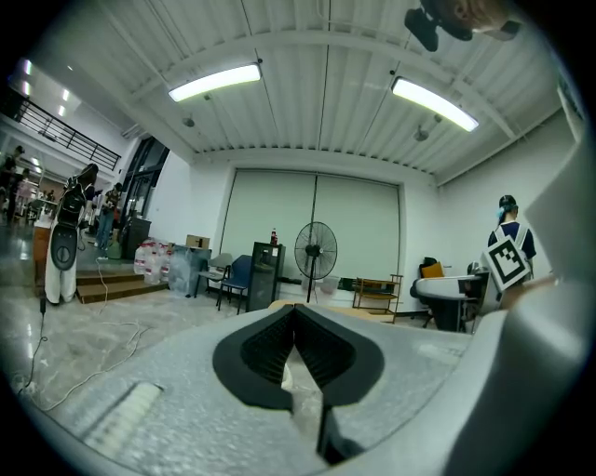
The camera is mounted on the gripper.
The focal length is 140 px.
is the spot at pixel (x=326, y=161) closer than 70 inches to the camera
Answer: No.
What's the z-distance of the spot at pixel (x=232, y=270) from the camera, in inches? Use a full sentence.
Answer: The range from the camera to the spot at pixel (x=232, y=270) is 85.1 inches.
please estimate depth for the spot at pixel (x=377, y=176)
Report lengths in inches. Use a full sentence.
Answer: Along the camera's viewing axis, the spot at pixel (x=377, y=176) is 95.8 inches out.
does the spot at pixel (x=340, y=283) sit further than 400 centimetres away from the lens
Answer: No.
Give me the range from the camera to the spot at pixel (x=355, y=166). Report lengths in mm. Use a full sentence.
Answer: The spot at pixel (x=355, y=166) is at a depth of 2402 millimetres.
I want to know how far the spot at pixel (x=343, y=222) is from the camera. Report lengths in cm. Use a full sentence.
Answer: The range from the camera to the spot at pixel (x=343, y=222) is 254.2 centimetres.
